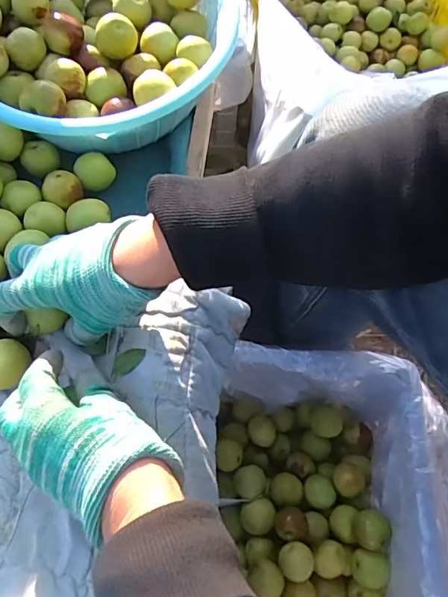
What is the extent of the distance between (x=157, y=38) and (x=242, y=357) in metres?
0.332

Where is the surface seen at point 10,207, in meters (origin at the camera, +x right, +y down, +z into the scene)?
(-0.189, -0.081, 0.415)

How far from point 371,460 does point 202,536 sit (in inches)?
16.25

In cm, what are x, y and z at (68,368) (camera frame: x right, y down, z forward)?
(-12.1, 5.4, 37.4)

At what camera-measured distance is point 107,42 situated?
43.3 centimetres

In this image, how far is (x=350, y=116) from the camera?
33.3 cm

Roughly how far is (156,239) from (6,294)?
122mm

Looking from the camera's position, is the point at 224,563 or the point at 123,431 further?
the point at 123,431

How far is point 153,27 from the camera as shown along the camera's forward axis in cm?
45.1

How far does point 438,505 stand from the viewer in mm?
459

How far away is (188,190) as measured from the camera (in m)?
0.289

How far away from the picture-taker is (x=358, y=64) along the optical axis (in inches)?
33.76

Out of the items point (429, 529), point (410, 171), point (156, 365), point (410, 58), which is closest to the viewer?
point (410, 171)

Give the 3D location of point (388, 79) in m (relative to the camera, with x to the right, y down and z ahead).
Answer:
(0.211, -0.281, 0.613)

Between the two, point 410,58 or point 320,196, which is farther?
point 410,58

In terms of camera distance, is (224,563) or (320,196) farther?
(320,196)

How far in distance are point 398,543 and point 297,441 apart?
16.0cm

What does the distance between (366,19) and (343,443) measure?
73.8 cm

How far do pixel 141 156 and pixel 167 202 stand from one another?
8.44 inches

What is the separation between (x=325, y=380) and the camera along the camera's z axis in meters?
0.523

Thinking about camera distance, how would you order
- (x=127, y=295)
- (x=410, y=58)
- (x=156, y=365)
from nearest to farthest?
(x=127, y=295) < (x=156, y=365) < (x=410, y=58)

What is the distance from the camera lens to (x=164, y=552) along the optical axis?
22.0 centimetres

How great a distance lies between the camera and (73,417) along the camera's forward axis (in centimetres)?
26.9
